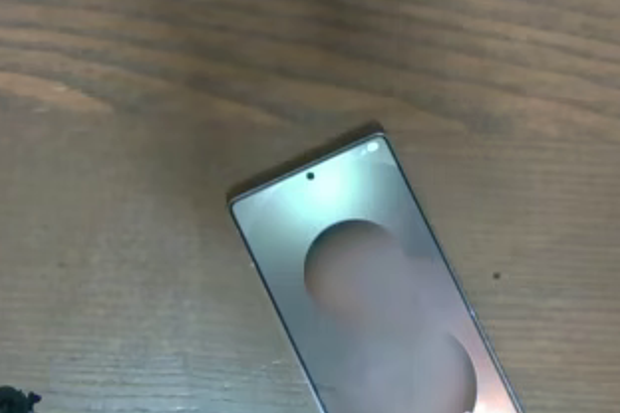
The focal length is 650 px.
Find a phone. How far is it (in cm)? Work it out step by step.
Pixel: (404, 372)
Endpoints: (306, 373), (466, 297)
Apparent size = √((466 - 306)² + (373 - 297)²) = 177 px
True size ≈ 7.5 cm
Distance from the camera = focal length × true size / apparent size = 650 × 7.5 / 177 = 27.5 cm
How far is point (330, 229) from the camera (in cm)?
27.6
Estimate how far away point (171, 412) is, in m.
0.268
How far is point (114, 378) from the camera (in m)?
0.266
